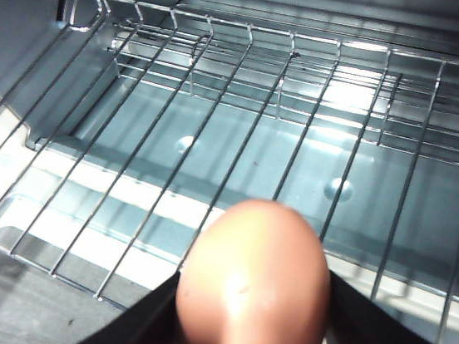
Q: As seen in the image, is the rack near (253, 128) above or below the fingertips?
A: Above.
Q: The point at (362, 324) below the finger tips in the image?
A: Yes.
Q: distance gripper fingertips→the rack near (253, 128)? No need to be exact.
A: 125 millimeters.
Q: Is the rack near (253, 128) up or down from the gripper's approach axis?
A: Up.
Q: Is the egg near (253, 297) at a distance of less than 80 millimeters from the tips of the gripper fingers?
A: Yes.
